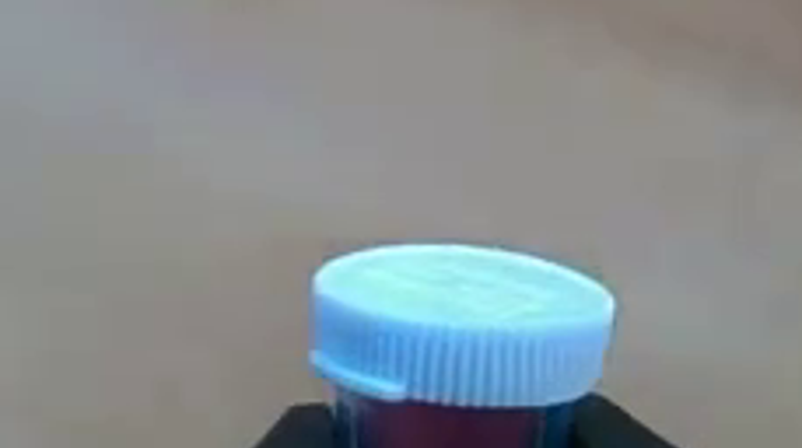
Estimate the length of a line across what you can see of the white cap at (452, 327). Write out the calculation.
Actual size ~ 2.5 cm
Endpoints: (313, 327), (611, 327)
Size in pixels = 611 - 313 = 298 px
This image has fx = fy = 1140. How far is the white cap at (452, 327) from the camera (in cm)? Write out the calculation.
Depth = focal length * actual size / size in pixels = 1140 * 2.5 / 298 = 9.6 cm
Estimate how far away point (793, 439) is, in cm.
15.2
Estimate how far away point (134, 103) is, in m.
0.156
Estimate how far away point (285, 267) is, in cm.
15.5
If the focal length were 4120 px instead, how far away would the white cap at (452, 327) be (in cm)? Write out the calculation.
Depth = focal length * actual size / size in pixels = 4120 * 2.5 / 298 = 34.6 cm
